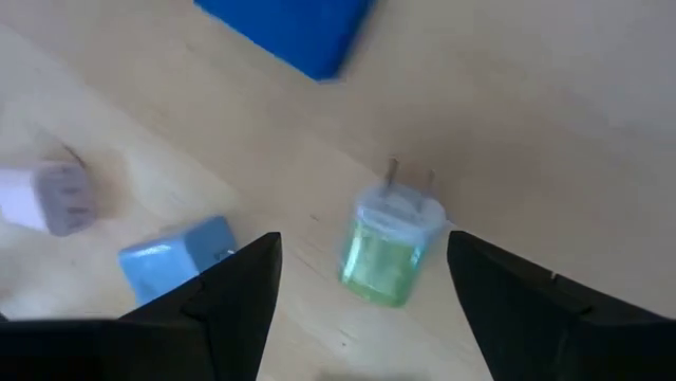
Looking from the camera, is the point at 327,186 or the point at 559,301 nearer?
the point at 559,301

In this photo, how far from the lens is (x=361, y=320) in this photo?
161 millimetres

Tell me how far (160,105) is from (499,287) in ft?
0.550

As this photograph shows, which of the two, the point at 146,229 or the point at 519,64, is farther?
the point at 146,229

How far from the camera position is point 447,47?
0.113 meters

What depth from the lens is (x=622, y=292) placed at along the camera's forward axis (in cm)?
11.5

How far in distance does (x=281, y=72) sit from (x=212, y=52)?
0.035m

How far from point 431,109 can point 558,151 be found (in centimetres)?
4.3

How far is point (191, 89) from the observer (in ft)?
0.522

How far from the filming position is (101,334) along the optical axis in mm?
36

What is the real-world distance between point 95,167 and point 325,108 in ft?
0.517

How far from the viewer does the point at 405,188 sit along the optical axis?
5.25 inches

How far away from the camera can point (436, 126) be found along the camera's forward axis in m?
0.122

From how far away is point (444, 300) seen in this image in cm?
14.2

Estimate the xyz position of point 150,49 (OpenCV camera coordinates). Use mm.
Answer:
(-88, -66, 161)

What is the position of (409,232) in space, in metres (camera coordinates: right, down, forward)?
(0.023, 0.014, 0.109)

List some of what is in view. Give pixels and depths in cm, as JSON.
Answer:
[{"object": "small green charger block", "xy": [391, 246], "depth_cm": 11.2}]

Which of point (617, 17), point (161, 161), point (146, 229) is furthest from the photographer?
point (146, 229)
